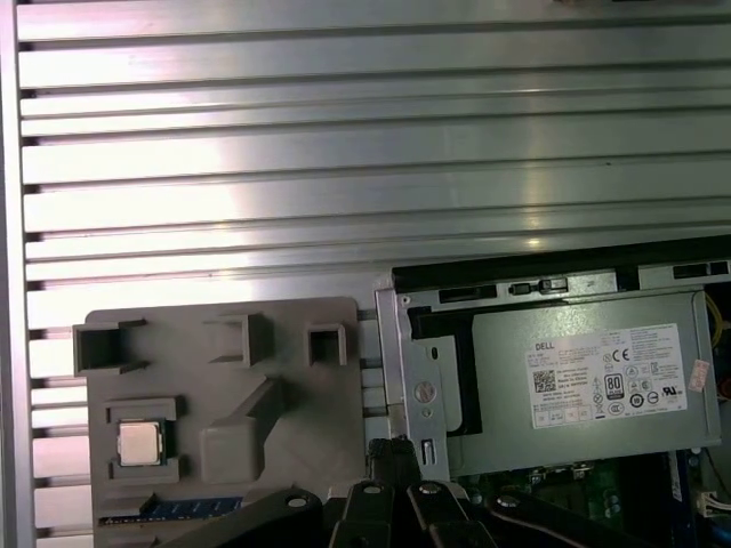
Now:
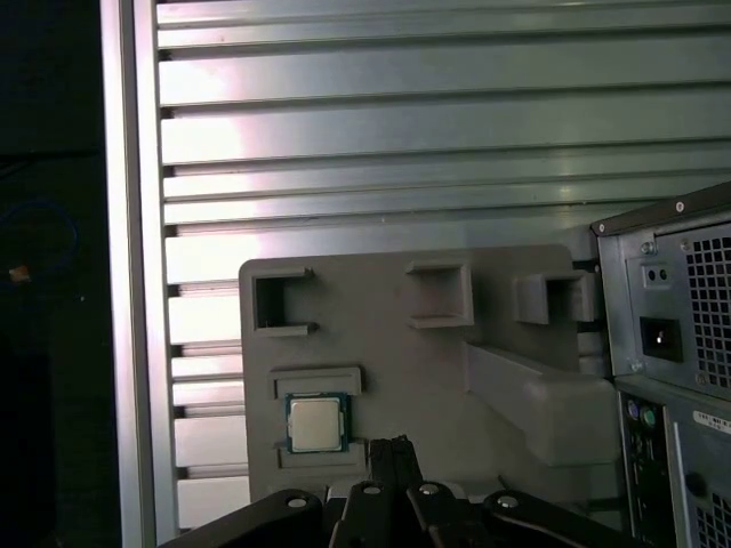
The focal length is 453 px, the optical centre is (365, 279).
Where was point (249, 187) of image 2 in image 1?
[98, 250]
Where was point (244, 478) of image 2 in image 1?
[87, 487]
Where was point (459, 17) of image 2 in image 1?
[270, 109]
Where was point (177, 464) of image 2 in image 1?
[35, 475]
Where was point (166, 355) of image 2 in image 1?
[27, 387]
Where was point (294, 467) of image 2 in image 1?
[122, 478]
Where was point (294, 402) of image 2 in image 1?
[122, 426]
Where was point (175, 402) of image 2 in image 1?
[34, 425]
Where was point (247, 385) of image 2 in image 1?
[89, 412]
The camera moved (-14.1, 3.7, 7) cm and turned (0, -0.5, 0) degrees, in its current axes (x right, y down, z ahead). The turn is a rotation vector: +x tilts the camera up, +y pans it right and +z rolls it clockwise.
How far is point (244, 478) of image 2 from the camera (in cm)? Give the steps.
Match in image 1: (87, 487)
Lens distortion: small
Corrected for the turn = (87, 487) rotated by (0, 0.5, 0) degrees = (92, 486)
Parallax in x = 92 - 244 = -152 px
Pixels from centre = 92 - 365 = -273 px
Depth = (focal length * move right - pixels from centre * move ahead) / parallax = (453 * (-14.1) - (-273) * 7) / (-152) = (-6387.3 - (-1911)) / (-152) = -4476.3 / (-152) = 29.4 cm
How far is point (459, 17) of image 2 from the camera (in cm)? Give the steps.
Match in image 1: (270, 109)
Lens distortion: small
Corrected for the turn = (270, 109) rotated by (0, 0.5, 0) degrees = (274, 109)
Parallax in x = 274 - 459 = -185 px
Pixels from centre = 274 - 365 = -91 px
Depth = (focal length * move right - pixels from centre * move ahead) / parallax = (453 * (-14.1) - (-91) * 7) / (-185) = (-6387.3 - (-637)) / (-185) = -5750.3 / (-185) = 31.1 cm
